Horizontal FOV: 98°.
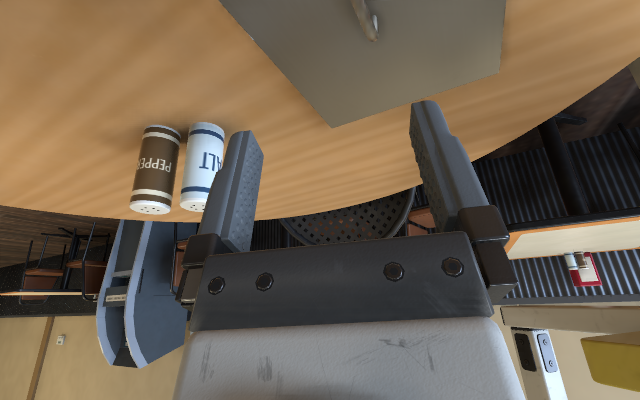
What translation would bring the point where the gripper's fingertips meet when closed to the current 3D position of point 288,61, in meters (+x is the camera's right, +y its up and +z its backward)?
(-0.032, 0.089, -0.117)

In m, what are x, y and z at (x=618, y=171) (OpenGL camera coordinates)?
(1.870, 0.178, -1.763)

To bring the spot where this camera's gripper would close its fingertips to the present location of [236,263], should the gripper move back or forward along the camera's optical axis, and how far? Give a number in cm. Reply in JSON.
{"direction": "back", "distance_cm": 5.2}

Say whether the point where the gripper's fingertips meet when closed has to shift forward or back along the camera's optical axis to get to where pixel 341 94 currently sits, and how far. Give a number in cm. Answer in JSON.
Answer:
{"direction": "forward", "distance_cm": 15.9}

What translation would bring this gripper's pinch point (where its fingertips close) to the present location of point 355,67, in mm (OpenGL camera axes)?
(27, 88, -127)

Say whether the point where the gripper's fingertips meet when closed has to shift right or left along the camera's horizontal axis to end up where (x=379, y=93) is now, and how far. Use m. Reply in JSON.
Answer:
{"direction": "right", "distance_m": 0.056}

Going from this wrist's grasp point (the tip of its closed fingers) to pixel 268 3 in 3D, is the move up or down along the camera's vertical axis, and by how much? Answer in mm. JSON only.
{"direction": "up", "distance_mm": 106}

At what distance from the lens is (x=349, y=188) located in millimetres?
544

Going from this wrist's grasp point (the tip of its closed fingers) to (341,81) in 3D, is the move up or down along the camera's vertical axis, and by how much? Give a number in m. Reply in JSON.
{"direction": "up", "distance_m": 0.082}

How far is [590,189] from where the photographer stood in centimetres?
180.3

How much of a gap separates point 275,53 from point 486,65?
7.51 inches

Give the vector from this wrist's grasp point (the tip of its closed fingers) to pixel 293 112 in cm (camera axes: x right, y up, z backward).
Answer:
(-3.5, 6.8, -19.1)

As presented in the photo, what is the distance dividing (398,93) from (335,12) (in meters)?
0.112

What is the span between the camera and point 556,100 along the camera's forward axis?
31.7 cm

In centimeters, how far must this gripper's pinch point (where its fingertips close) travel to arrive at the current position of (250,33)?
14.5

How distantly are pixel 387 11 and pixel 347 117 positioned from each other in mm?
127

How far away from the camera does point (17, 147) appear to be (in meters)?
0.362

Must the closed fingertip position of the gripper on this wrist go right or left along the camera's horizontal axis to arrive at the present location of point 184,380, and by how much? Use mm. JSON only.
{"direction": "left", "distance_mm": 34}

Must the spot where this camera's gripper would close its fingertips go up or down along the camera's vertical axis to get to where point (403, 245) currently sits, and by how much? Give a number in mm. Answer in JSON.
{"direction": "down", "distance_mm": 42}

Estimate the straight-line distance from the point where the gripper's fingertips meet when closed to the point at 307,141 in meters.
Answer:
0.256
